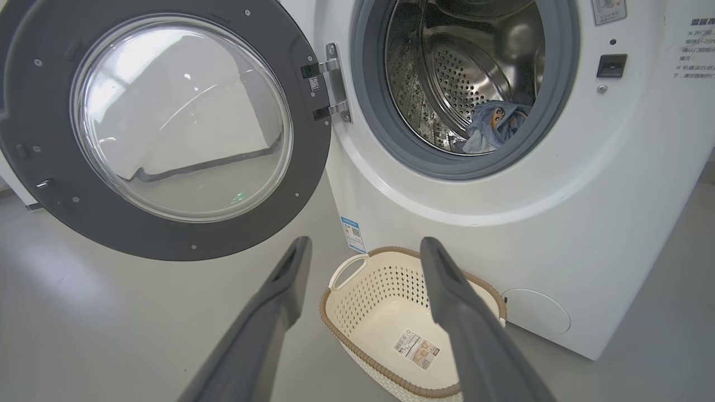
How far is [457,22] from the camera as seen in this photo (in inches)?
24.30

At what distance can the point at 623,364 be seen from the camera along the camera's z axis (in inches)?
16.35

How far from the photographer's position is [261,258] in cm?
84.1

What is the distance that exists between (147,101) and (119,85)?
0.034 m

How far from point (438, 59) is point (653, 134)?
0.505 meters

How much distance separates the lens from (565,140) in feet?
1.020

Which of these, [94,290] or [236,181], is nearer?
[236,181]

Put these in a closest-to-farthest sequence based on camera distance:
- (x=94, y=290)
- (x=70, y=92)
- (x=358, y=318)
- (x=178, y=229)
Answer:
(x=70, y=92) < (x=178, y=229) < (x=358, y=318) < (x=94, y=290)

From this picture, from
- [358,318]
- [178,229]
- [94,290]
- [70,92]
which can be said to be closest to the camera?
[70,92]

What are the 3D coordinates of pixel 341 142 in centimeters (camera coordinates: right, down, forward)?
(-3.2, -11.4, 55.9)

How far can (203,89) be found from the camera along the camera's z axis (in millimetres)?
378

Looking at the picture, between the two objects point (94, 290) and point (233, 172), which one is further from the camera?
point (94, 290)

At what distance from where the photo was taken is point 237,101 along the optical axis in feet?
1.326

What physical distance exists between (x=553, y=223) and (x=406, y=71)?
470 millimetres

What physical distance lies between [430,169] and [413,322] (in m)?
0.314

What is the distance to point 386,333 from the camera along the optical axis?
545mm

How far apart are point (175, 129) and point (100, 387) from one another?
2.012ft

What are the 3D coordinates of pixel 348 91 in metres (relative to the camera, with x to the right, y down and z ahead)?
(-0.015, -0.194, 0.494)

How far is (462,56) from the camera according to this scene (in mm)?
637

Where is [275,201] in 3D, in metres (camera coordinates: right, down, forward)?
(-0.147, 0.004, 0.497)

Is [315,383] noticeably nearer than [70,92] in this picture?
No

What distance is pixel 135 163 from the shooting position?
0.369m

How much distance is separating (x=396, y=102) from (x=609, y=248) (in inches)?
15.47
